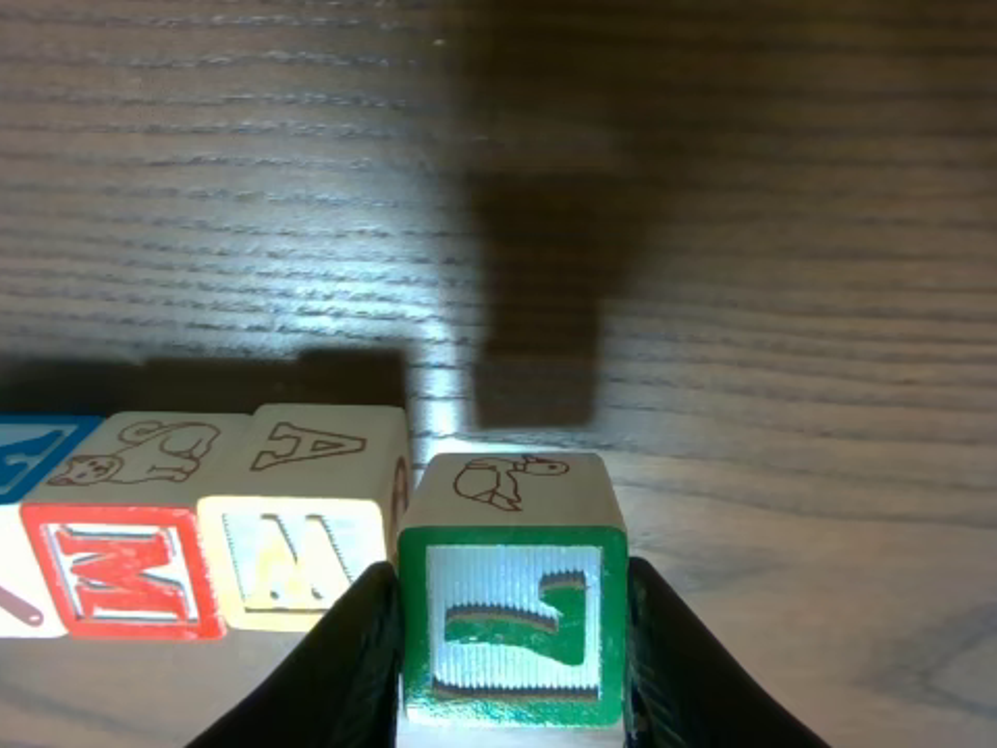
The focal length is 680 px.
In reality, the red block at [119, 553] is 1.1 in wide.
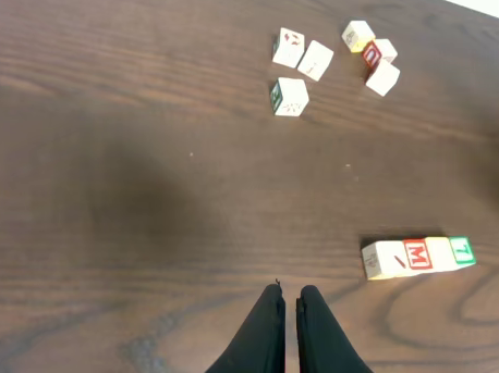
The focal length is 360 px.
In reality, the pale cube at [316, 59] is 1.2 in wide.
